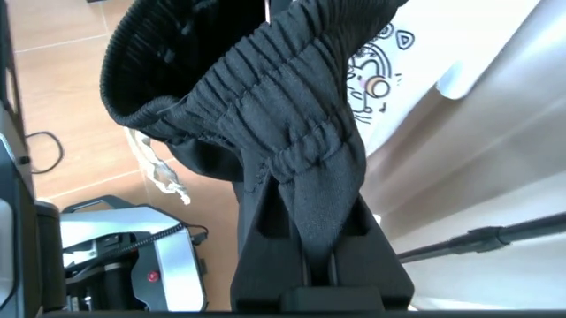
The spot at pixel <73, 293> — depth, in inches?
approx. 30.1 in

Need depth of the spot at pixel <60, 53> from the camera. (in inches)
approx. 56.1 in

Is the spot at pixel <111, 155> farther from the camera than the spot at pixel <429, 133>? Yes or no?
yes

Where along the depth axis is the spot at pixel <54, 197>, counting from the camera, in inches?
approx. 45.0 in

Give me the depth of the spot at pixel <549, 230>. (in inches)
approx. 11.7 in

